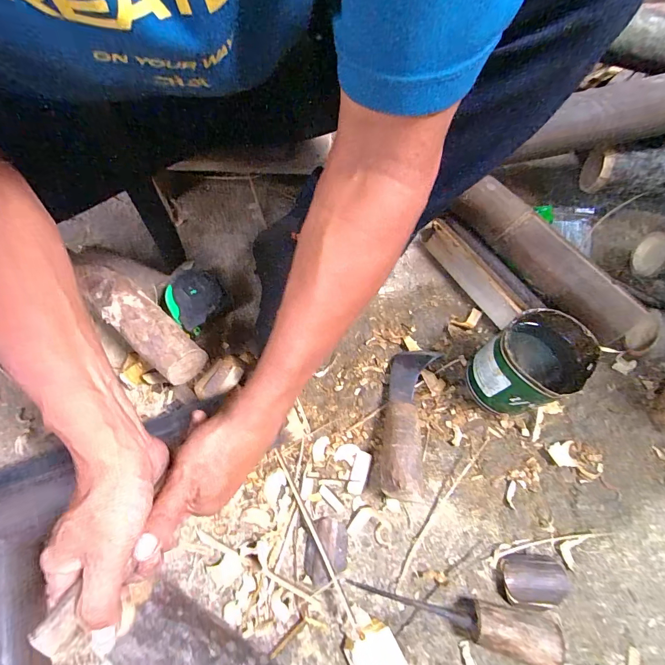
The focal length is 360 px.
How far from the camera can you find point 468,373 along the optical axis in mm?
492

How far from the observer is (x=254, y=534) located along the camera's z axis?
40.5cm

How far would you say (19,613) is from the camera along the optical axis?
0.327 meters

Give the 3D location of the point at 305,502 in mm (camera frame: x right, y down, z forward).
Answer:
(-32, 199, 416)

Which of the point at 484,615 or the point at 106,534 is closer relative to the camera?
the point at 106,534

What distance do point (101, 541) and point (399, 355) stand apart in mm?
379

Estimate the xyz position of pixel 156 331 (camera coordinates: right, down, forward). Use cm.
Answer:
(-20.9, -0.1, 42.4)

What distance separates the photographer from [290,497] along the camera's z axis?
1.383 ft

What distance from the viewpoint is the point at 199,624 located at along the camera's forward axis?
1.081 ft

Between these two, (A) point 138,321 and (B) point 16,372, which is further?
(A) point 138,321

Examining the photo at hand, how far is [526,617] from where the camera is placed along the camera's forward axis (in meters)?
0.360

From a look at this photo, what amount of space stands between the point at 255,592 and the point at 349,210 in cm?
40.1

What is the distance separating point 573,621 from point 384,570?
0.672 ft

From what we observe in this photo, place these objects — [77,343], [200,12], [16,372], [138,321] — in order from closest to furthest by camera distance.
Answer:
[200,12]
[16,372]
[77,343]
[138,321]

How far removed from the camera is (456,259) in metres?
0.534

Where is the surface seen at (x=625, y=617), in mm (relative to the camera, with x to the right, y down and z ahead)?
(314, 305, 381)

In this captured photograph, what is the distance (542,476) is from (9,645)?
0.567 metres

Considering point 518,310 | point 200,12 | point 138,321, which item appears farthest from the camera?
point 518,310

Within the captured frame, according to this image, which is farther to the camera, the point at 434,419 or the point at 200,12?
the point at 434,419

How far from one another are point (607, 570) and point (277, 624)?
0.369 meters

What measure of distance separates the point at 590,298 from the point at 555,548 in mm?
314

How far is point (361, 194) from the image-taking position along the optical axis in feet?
0.818

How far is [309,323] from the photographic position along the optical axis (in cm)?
27.3
